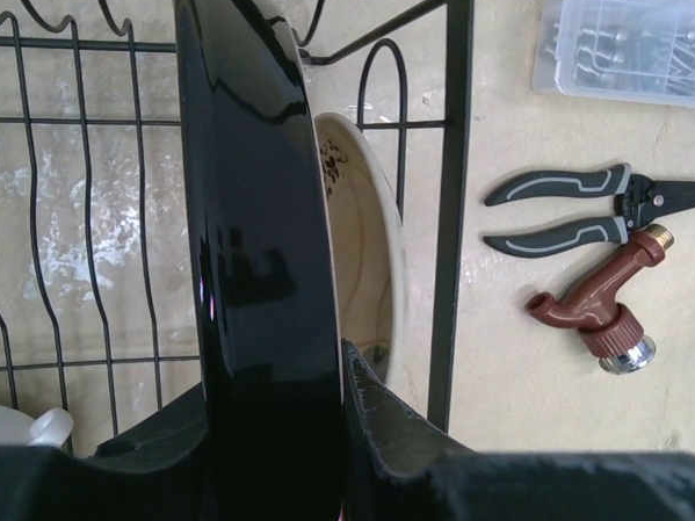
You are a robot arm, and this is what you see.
### How far would I have to move to get from pixel <91, 120> to pixel <8, 331> in a straight line?
(1) 23.3cm (2) 13.1cm (3) 41.3cm
2

### pixel <527, 270> further from lens than pixel <8, 331>
(1) Yes (2) No
1

### Range to pixel <321, 286>?
(1) 9.1cm (2) 13.7cm
1

### How far away does pixel <449, 85> sit from the point where this was shot?
(1) 15.7cm (2) 9.4cm (3) 5.6cm
1

### How far away from the viewer does pixel <40, 80> sit?
(1) 25.4cm (2) 16.5cm
1

